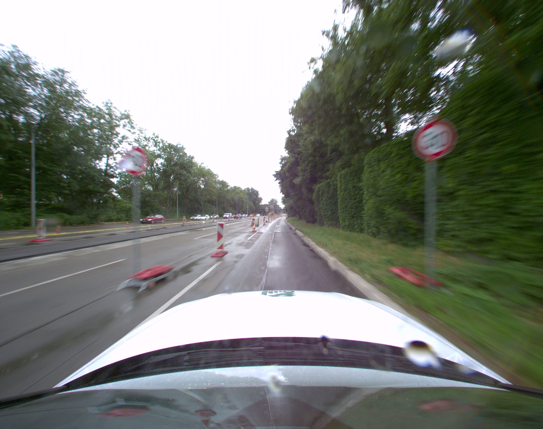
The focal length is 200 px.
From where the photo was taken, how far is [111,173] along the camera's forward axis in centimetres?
2739

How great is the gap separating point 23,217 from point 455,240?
31773 millimetres

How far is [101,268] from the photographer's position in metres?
5.84

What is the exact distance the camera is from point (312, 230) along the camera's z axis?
14034 millimetres

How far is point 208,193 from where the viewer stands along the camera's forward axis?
2569 inches

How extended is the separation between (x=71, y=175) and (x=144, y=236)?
19.4 m

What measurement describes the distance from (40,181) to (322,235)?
29.7 m

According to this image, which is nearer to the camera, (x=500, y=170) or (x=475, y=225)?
(x=500, y=170)

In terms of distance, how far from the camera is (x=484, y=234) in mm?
4717

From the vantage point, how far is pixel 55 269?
5744 millimetres

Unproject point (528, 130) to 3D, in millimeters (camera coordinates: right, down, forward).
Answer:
(5087, -1653, 4091)

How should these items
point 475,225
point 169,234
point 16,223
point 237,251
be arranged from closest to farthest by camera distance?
point 475,225 → point 237,251 → point 169,234 → point 16,223

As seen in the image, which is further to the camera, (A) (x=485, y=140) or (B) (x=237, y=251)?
(B) (x=237, y=251)

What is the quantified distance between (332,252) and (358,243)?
1.88m

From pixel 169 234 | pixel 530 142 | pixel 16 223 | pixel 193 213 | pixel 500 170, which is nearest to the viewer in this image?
pixel 530 142

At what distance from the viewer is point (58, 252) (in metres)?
8.57

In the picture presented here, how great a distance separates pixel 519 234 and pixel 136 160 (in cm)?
815

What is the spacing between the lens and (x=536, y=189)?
387 cm

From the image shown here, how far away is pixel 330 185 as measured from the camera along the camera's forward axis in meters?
18.2

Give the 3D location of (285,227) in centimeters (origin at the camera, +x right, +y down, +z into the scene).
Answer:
(119, 160, 2388)

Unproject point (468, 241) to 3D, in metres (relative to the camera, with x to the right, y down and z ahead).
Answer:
(5.04, 0.72, 5.30)

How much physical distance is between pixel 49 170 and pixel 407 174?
105ft

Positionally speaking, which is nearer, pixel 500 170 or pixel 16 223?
pixel 500 170
